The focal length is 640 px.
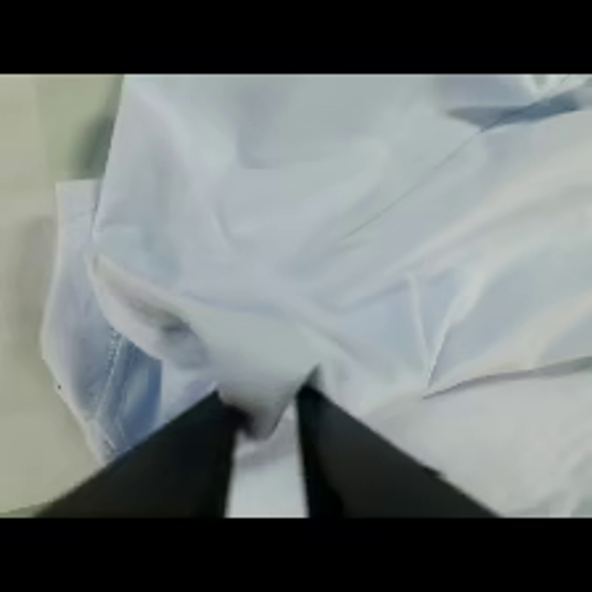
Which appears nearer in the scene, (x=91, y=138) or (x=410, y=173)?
(x=91, y=138)

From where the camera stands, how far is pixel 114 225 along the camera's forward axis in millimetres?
217

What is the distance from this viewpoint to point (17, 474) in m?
0.235

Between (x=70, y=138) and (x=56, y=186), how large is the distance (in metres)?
0.016

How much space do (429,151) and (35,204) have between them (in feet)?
0.490

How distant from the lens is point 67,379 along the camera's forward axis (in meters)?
0.224

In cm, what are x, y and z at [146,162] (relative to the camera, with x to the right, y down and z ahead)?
(-4.4, -4.9, 21.5)

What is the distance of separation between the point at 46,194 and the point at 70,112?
2.8 cm

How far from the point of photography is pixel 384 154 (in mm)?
245

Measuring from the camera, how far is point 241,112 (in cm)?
22.3

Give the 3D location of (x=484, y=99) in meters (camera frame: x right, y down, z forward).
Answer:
(0.082, -0.081, 0.248)

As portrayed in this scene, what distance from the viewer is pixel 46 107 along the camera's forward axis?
0.667 feet

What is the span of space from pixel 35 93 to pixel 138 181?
0.135ft

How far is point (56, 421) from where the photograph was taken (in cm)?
23.4

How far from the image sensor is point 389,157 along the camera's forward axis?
0.809 feet

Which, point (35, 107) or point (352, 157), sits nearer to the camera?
point (35, 107)

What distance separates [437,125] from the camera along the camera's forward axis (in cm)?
24.9

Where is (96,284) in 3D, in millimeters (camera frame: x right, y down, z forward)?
(-61, -7, 214)

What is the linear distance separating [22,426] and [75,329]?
0.044 m

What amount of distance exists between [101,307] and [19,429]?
0.057m
